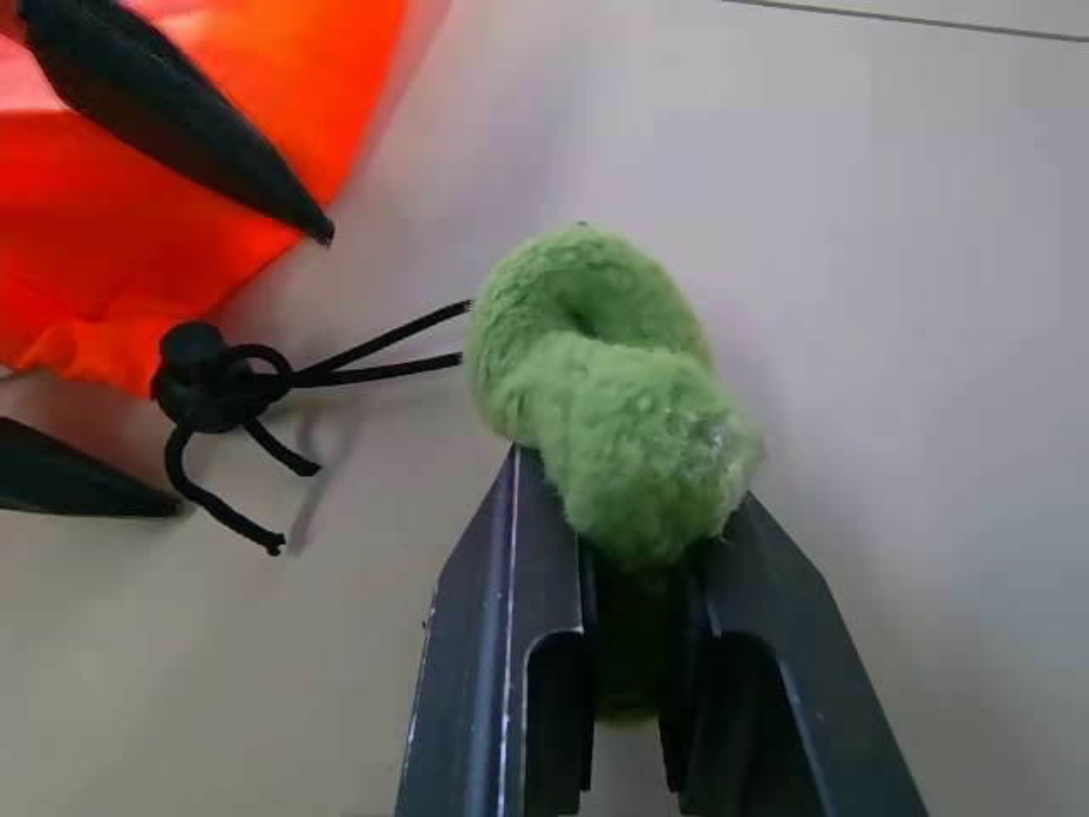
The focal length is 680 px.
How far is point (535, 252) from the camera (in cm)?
8.9
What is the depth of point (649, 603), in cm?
6.6
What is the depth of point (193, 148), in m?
0.130
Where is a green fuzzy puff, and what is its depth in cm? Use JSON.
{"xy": [587, 353], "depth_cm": 7.7}
